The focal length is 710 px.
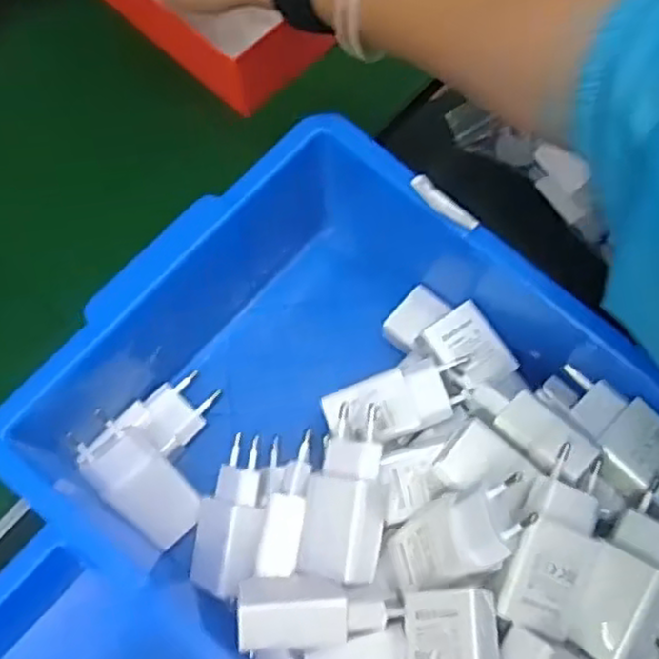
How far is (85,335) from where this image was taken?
0.343 metres

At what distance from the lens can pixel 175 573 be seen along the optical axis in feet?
1.213

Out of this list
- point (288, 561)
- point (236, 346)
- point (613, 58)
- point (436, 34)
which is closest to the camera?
point (613, 58)

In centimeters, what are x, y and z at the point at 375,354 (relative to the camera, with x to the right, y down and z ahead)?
(2.9, 1.8, 43.8)

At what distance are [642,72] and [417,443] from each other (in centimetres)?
20.6

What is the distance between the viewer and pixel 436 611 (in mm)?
286

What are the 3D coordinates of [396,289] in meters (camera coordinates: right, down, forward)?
(0.042, -0.022, 0.435)

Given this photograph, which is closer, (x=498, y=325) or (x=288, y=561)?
(x=288, y=561)

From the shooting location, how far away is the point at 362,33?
0.388 metres

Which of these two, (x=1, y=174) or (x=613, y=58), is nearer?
(x=613, y=58)

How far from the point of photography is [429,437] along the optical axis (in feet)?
1.248

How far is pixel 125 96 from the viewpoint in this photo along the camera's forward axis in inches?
22.58

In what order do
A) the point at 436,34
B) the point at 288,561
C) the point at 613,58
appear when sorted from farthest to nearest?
the point at 436,34
the point at 288,561
the point at 613,58

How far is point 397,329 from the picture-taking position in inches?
16.15

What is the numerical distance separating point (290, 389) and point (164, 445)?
0.278ft

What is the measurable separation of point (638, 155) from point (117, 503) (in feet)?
0.949

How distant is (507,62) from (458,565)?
0.787 ft

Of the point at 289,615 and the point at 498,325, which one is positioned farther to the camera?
the point at 498,325

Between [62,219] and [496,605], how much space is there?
0.427m

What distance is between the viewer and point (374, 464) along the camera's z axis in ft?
1.080

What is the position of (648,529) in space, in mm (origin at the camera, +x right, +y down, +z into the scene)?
(140, 89, 299)

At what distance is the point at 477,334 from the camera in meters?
0.384

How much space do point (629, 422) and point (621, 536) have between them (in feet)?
0.186
